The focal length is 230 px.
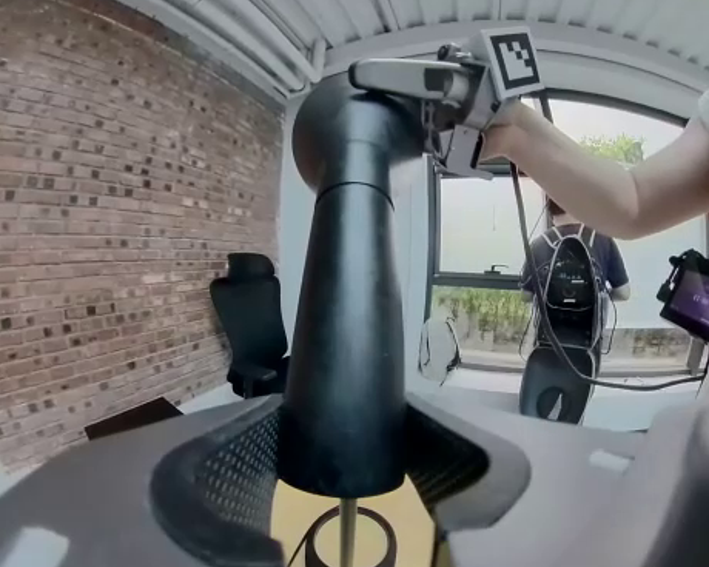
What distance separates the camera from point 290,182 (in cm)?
176.8

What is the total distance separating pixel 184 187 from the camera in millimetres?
1019

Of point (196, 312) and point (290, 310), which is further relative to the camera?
point (290, 310)

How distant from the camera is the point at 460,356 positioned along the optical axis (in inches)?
57.10

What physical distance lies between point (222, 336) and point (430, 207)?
1701mm

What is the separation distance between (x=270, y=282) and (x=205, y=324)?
1.586 ft

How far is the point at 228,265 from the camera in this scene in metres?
1.167

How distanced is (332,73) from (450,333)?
216.1 centimetres

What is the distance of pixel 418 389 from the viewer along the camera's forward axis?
1555mm

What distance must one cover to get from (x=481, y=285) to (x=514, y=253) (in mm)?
335

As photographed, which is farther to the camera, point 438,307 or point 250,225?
point 438,307

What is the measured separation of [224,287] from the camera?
113.8cm

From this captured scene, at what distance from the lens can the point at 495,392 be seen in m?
1.380

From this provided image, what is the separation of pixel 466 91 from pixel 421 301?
4.787ft

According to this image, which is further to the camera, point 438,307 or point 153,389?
point 438,307

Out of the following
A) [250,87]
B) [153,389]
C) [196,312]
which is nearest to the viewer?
[153,389]

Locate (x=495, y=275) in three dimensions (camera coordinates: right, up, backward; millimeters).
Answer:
(1020, 59, -1557)

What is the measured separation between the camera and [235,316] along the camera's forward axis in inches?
46.01

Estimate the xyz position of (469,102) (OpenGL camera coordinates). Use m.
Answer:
(0.110, 0.168, -0.174)

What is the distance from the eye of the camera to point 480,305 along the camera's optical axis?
1.650 m

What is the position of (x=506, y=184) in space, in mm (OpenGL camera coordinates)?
(1127, 725, -1487)

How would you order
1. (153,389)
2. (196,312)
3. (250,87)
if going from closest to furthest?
(153,389), (196,312), (250,87)

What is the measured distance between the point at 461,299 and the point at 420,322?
0.408 metres
